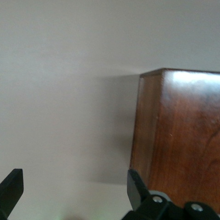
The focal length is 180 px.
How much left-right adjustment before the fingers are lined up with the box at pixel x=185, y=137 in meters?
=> right: 0.243
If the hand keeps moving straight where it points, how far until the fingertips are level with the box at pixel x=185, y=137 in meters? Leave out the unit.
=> 0.248
